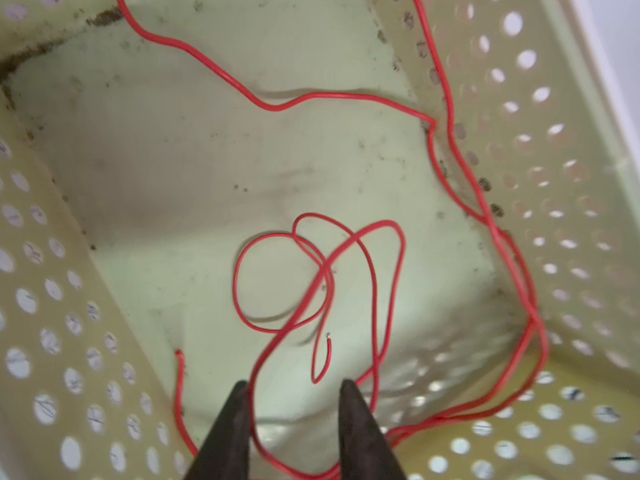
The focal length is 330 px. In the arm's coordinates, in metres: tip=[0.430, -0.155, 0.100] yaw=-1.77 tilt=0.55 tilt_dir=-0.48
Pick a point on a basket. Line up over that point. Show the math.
Basket: pixel (58, 176)
Where the gripper would land: (266, 320)
Gap right in the image ≈ -0.101 m
Gap up in the image ≈ 0.069 m
Image right, in the arm's axes = (cos(yaw), sin(yaw)) = (cos(-1.77), sin(-1.77)) = (-0.198, -0.980)
Image up, in the arm's axes = (-sin(yaw), cos(yaw)) = (0.980, -0.198)
Move = gap right * image right + gap up * image up = -0.101 * (-0.198, -0.980) + 0.069 * (0.980, -0.198) = (0.088, 0.085) m
Goal = tip + move = (0.430, -0.155) + (0.088, 0.085) = (0.518, -0.070) m
Distance to move = sqrt(0.088^2 + 0.085^2) = 0.122 m
Lined up before the move (within 0.02 m)? 0.122 >= 0.02, so no
